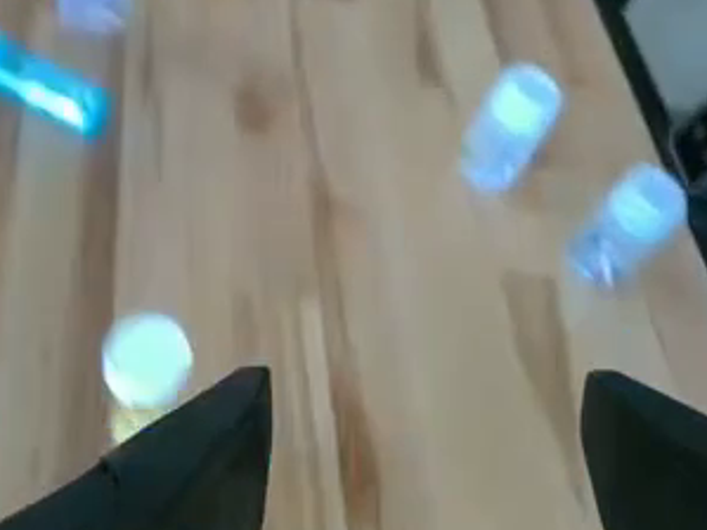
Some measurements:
How far off is point (x=83, y=372) from whoever took this picture? The depth is 29.9 centimetres.
camera to point (x=294, y=332) distance pls Around 33.5 centimetres.
Guess how far point (x=313, y=457) is from the lens. Roughly 30.7 centimetres.
Give me the difference in range between point (x=280, y=13) and point (x=481, y=448), the first being farther. 11.6 centimetres more distance.
How far from the camera would you say point (x=195, y=93) is? Roughly 39.4 centimetres.
how far apart point (x=313, y=457) and point (x=280, y=13) Somewhere around 26.5 centimetres.
